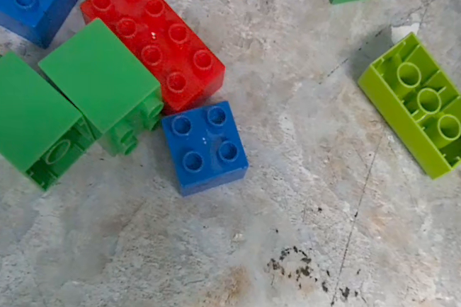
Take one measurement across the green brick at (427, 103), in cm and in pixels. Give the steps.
Physical size ≈ 3.9 cm
Edge pixels: (394, 130), (452, 85)
Size in pixels = √((452 - 394)² + (130 - 85)²) = 73 px
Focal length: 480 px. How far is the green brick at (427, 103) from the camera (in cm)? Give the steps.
Distance = focal length · physical size / size in pixels = 480 · 3.9 / 73 = 25.6 cm
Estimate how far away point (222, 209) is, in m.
0.230
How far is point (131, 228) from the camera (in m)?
0.219
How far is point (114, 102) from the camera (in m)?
0.198
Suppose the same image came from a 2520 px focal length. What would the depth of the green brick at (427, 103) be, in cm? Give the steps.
Distance = focal length · physical size / size in pixels = 2520 · 3.9 / 73 = 134.6 cm
